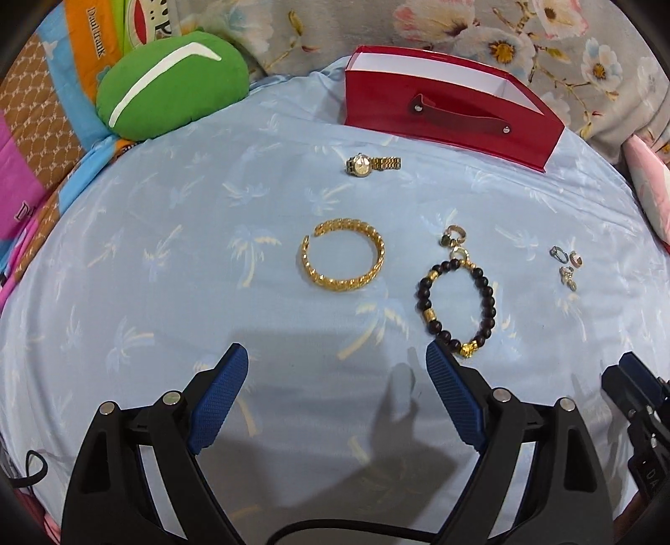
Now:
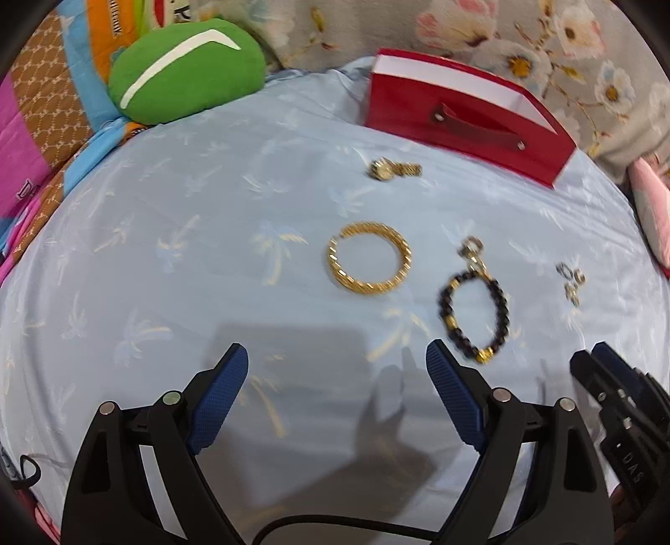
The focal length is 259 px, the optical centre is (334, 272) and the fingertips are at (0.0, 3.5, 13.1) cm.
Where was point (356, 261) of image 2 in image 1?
[328, 258]
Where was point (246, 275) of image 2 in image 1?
[223, 280]
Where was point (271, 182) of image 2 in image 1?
[250, 188]
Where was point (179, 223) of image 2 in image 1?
[164, 234]
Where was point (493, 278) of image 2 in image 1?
[477, 267]
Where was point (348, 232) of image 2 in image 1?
[321, 230]
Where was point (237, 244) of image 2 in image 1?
[216, 250]
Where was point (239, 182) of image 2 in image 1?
[219, 190]
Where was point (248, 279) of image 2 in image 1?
[225, 284]
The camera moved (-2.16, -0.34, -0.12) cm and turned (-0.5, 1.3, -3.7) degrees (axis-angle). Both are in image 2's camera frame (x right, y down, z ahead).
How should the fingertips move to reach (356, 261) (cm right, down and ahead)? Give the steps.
Match in image 1: (328, 258)
Lens distortion: small
Corrected for the turn = (328, 258) rotated by (0.5, -1.3, 3.7) degrees = (323, 255)
Disparity in x = 323 - 356 = -33 px
Pixels from centre = 323 - 334 = -11 px
Depth = (focal length · move right - pixels from centre · move ahead) / disparity = (259 · (-2.16) - (-11) · (-0.12)) / (-33) = (-559.44 - 1.32) / (-33) = -560.76 / (-33) = 17.0 cm
Right of the camera = (x - centre x) · depth / focal length = (356 - 334) · 17.0 / 259 = 1.4 cm
Down from the camera = (y - centre y) · depth / focal length = (261 - 272) · 17.0 / 259 = -0.7 cm
From the fingertips = (right, down, depth) - fingertips = (1.4, -0.7, 17.0) - (0.0, 3.5, 13.1) = (1.4, -4.2, 3.9) cm
Is that point where the fingertips would close? no
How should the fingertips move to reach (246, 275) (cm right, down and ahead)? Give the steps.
Match in image 1: (223, 280)
Lens distortion: too large to triangulate
Estimated depth ≈ 16.6 cm
Right of the camera ≈ -6.0 cm
Down from the camera ≈ 0.2 cm
From the fingertips = (right, down, depth) - fingertips = (-6.0, 0.2, 16.6) - (0.0, 3.5, 13.1) = (-6.0, -3.3, 3.5) cm
Is that point where the fingertips would close? no
